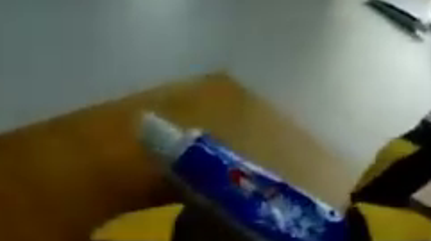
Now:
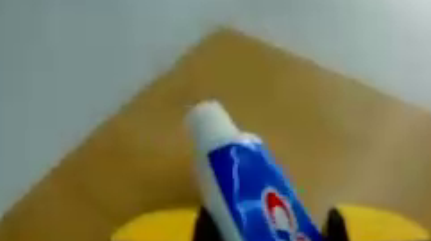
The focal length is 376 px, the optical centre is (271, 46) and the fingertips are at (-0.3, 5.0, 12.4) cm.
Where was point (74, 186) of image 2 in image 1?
[69, 137]
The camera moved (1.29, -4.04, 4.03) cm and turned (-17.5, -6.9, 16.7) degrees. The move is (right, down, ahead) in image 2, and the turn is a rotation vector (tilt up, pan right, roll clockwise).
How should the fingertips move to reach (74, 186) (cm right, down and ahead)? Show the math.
Same point in image 1: (69, 137)
Lens distortion: large, but it mostly cancels out here
Without the rotation = (69, 137) rotated by (17.5, 6.9, -16.7) degrees = (146, 63)
Shift in y = 63 - 186 = -123 px
Pixels from centre = 63 - 46 = 17 px
Depth = (focal length · move down - pixels from centre · move ahead) / shift = (376 · (-4.04) - 17 · 4.03) / (-123) = (-1519.04 - 68.51) / (-123) = -1587.55 / (-123) = 12.9 cm
Right of the camera ≈ -8.0 cm
Down from the camera ≈ 5.7 cm
Offset = (right, down, depth) - fingertips = (-8.0, 5.7, 12.9) - (-0.3, 5.0, 12.4) = (-7.7, 0.7, 0.5) cm
If I closed now, would that point be between the fingertips? no
